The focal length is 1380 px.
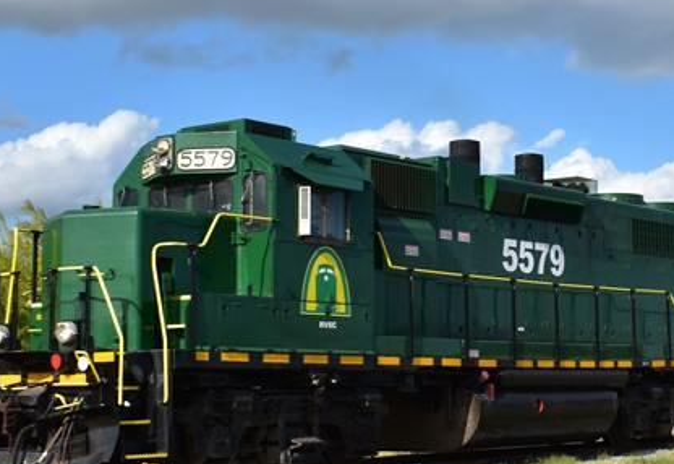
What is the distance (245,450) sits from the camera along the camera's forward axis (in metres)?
15.8

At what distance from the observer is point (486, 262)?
784 inches

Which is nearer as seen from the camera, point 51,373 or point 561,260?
point 51,373

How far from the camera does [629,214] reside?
23022 mm

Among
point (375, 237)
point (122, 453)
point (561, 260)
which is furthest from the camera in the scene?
point (561, 260)

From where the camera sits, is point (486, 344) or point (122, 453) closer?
point (122, 453)

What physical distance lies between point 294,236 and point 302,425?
2217 mm

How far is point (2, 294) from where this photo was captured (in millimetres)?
18855

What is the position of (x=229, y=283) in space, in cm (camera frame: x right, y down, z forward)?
(-120, 58, 1589)

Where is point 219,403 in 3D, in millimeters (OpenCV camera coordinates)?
(-1264, 1864, 15367)

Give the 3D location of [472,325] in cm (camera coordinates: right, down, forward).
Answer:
(190, 131, 1936)

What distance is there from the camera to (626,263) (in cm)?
2290

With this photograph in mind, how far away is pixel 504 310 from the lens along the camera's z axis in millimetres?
20019

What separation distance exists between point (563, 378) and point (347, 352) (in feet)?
16.5

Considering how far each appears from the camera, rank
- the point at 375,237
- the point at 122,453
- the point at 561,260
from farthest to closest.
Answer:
the point at 561,260, the point at 375,237, the point at 122,453

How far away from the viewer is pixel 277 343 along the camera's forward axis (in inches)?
624

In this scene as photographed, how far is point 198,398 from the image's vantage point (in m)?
15.2

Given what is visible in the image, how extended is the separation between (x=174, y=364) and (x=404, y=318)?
441 centimetres

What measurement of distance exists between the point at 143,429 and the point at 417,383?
4.64 meters

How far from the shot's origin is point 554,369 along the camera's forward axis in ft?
66.2

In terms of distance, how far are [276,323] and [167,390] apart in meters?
1.90

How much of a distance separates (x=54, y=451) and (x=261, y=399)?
2.41 meters

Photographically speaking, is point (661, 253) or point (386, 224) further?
point (661, 253)
